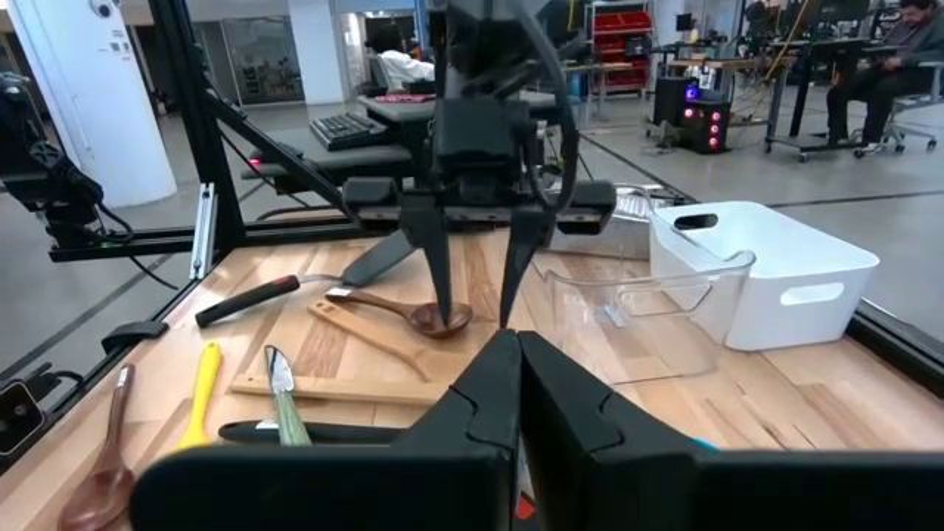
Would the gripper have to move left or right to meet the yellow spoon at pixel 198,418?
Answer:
left
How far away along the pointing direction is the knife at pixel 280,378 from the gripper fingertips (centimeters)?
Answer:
27.7 cm
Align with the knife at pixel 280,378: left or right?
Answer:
left
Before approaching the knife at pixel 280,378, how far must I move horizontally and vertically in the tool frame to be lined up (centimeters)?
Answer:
left 18.7 cm; down 19.2 cm
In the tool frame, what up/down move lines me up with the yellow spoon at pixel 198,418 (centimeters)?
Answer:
down 19.9 cm
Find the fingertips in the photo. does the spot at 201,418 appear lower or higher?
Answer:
lower
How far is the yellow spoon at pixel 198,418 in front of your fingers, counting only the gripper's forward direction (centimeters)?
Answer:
22.9 cm
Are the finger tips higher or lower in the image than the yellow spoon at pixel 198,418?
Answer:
higher
